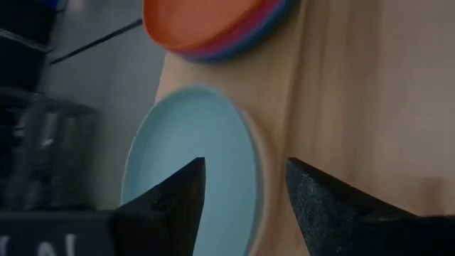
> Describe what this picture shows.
A black gripper is over a wooden surface with a pale round dish in view and a stack of colourful dishes, orange on top, near the upper edge.
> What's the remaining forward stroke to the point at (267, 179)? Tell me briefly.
I'd say 6 centimeters.
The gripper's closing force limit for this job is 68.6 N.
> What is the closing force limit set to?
68.6 N
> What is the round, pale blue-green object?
It looks like a plate or shallow bowl.
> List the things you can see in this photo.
Plates or shallow bowls, a wooden surface, black gripper fingers
